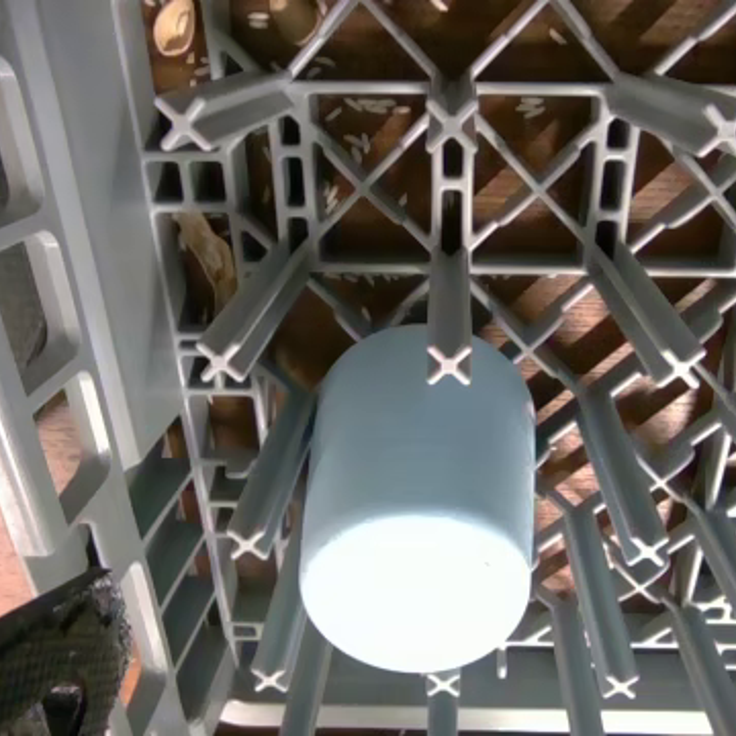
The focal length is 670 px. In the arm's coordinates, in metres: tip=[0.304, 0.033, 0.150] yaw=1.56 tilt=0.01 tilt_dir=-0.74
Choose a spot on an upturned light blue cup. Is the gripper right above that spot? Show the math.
Upturned light blue cup: pixel (416, 491)
Going straight down, the gripper lands at: (440, 285)
Gap right in the image ≈ -0.006 m
Gap up in the image ≈ -0.023 m
Image right, in the arm's axes = (cos(yaw), sin(yaw)) = (cos(1.56), sin(1.56)) = (0.011, 1.000)
Image up, in the arm's axes = (-sin(yaw), cos(yaw)) = (-1.000, 0.011)
Move = gap right · image right + gap up · image up = -0.006 · (0.011, 1.000) + (-0.023) · (-1.000, 0.011) = (0.023, -0.006) m
Target = tip + move = (0.304, 0.033) + (0.023, -0.006) = (0.327, 0.027) m
Length of the move = √(0.023² + (-0.006)²) = 0.024 m
Lined up (within 0.02 m)? 0.024 ≥ 0.02, so no
